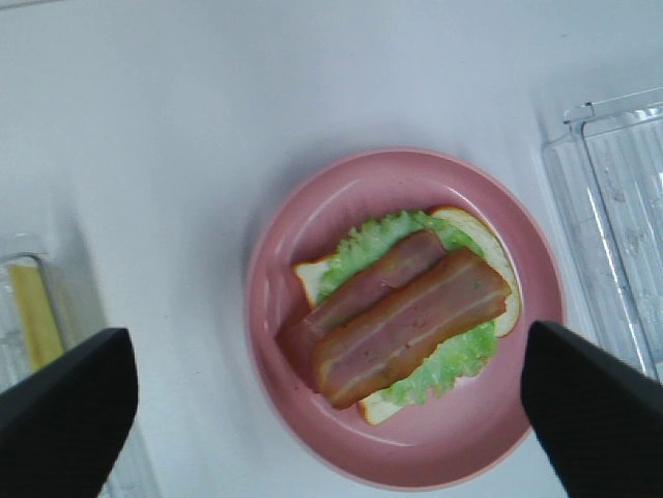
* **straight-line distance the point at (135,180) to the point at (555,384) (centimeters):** 28.1
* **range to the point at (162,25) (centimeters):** 33.0
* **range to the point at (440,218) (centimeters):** 33.1
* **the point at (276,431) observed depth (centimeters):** 32.9
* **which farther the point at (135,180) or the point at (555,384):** point at (135,180)
